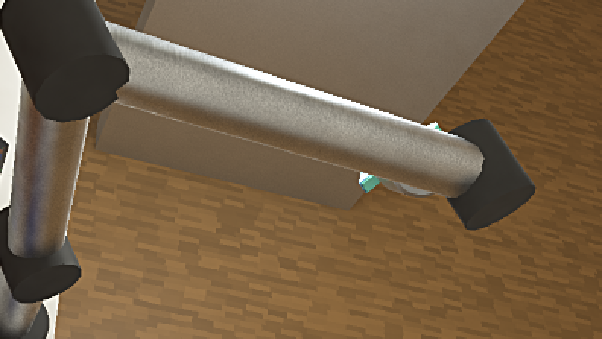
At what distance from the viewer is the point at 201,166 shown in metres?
2.222

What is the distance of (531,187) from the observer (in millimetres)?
914

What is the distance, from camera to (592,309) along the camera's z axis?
2.573 meters

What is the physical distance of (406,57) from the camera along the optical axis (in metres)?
1.981

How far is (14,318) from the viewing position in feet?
3.238

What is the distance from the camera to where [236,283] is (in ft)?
6.888
